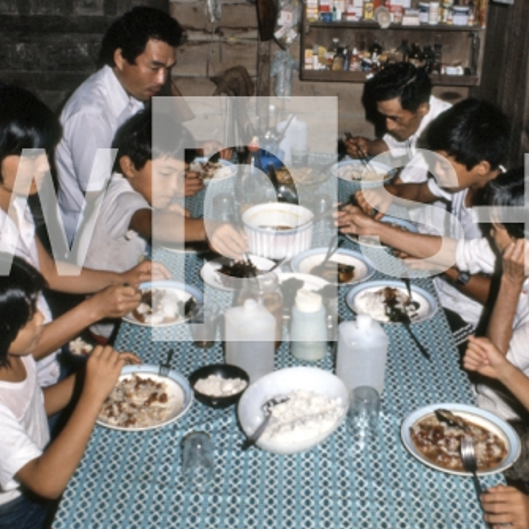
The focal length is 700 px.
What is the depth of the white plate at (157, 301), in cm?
307.4
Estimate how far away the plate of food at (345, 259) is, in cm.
328.7
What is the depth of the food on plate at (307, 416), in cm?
220.7
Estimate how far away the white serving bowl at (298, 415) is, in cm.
234.4
